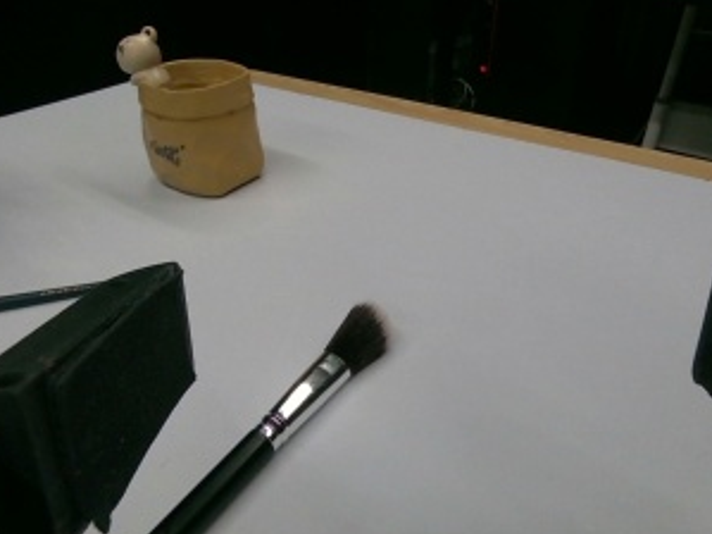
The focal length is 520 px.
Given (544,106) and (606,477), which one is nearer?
(606,477)

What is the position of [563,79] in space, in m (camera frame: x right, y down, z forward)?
(0.655, -0.590, 1.576)

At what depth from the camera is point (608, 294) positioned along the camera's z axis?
262 mm

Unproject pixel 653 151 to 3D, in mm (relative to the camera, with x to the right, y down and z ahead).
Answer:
(268, -104, 444)

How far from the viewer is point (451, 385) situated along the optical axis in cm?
21.9

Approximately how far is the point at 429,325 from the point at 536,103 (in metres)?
1.687

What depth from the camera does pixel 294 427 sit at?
19.8cm

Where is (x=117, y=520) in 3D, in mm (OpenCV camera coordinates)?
(-80, 85, 181)

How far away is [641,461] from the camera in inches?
7.20

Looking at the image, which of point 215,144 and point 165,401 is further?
point 215,144

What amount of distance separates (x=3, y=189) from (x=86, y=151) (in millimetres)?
74

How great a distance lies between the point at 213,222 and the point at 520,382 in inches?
8.66

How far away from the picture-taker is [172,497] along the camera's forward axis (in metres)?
0.187

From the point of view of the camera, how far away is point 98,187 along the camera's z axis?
394mm

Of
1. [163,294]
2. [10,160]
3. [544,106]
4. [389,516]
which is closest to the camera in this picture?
[163,294]

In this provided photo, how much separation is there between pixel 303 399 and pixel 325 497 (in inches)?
1.48

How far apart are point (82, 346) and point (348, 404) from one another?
0.528 ft

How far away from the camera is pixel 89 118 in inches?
20.27

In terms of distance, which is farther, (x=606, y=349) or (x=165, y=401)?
(x=606, y=349)

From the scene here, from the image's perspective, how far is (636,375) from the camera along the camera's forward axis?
0.710 feet

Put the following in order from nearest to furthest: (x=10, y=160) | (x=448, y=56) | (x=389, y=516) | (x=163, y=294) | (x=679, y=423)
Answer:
(x=163, y=294)
(x=389, y=516)
(x=679, y=423)
(x=10, y=160)
(x=448, y=56)

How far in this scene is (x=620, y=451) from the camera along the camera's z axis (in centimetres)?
18.7

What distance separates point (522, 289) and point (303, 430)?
13.7 centimetres
